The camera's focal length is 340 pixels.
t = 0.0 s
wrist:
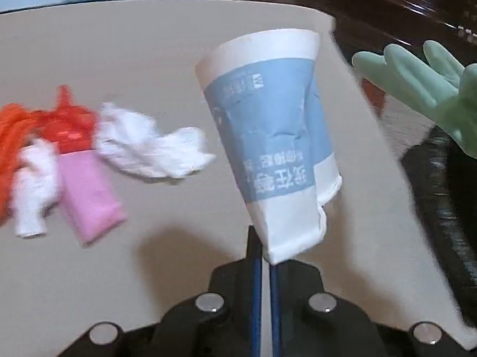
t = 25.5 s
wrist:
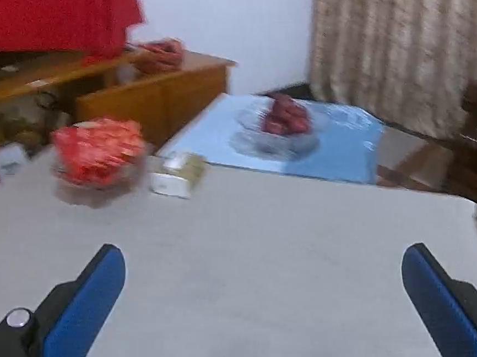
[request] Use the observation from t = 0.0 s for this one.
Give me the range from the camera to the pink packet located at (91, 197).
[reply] 24.5 cm
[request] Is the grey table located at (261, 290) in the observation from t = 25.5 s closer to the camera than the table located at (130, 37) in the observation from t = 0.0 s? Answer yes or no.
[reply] No
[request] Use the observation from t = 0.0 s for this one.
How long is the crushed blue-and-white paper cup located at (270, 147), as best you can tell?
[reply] 6.9 cm
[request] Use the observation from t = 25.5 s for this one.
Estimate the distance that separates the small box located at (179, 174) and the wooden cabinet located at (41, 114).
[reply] 115.4 cm
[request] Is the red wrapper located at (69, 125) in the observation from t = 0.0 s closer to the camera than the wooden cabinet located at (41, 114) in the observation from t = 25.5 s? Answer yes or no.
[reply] Yes
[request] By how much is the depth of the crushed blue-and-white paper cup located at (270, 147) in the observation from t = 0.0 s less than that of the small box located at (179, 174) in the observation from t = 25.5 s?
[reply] 63.3 cm
